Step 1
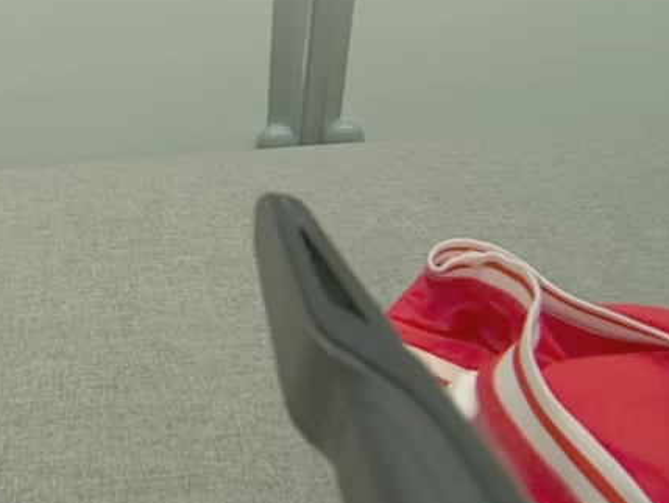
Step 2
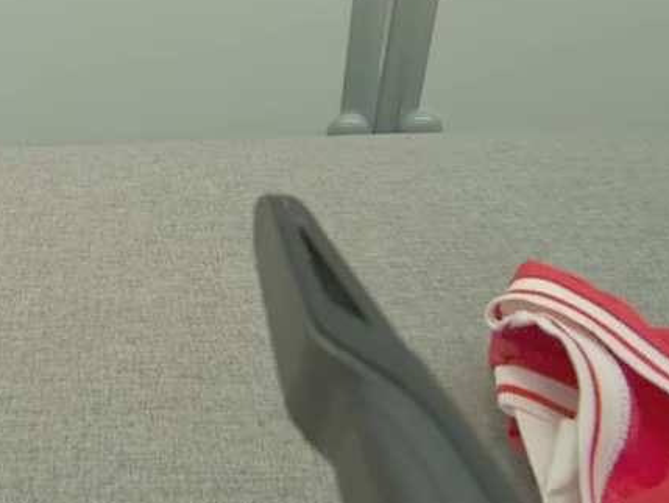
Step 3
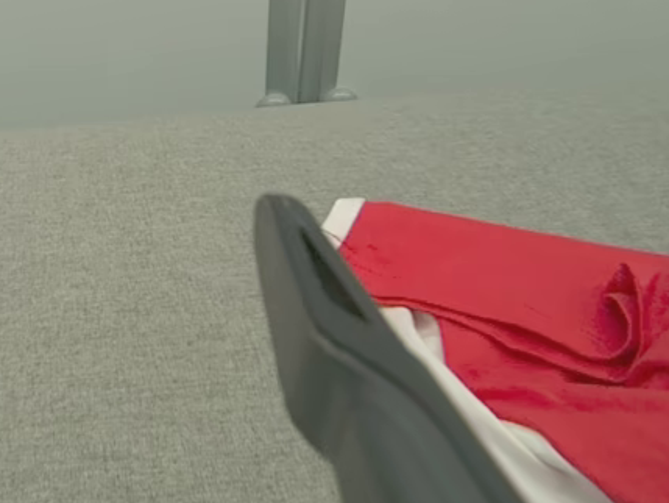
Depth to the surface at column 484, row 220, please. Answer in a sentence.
The estimated depth of the surface at column 484, row 220 from the camera is 34.6 cm.
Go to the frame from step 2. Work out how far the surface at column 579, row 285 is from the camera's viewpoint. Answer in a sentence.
The surface at column 579, row 285 sits 26.7 cm from the camera.
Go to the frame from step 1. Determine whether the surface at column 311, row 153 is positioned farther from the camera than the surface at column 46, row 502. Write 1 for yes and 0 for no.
1
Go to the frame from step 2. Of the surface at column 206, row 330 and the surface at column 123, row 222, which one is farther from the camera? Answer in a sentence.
Ranking the surface at column 123, row 222 and the surface at column 206, row 330 by depth, the farther comes out as the surface at column 123, row 222.
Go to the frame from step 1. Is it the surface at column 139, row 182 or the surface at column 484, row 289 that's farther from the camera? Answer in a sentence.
Of the surface at column 139, row 182 and the surface at column 484, row 289, the more distant from the viewpoint is the surface at column 139, row 182.
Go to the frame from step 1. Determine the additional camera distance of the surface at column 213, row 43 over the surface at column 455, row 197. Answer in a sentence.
With the surface at column 455, row 197 set to zero depth, the surface at column 213, row 43 sits at 28.8 cm.
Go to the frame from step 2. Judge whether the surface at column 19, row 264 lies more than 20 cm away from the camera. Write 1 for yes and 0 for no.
1
